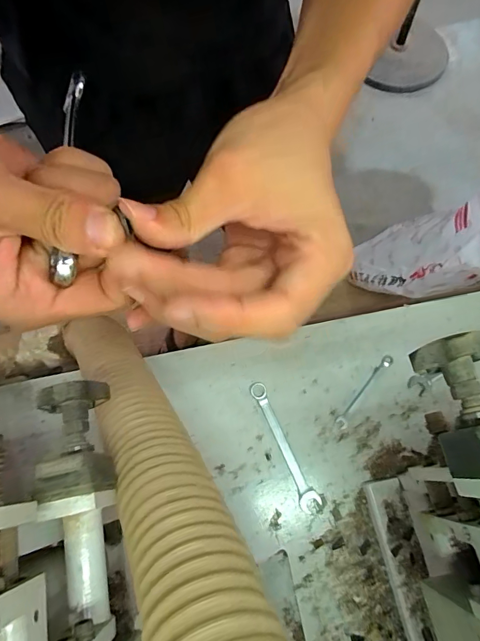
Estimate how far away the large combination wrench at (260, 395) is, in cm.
63.4
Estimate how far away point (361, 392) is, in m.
0.655
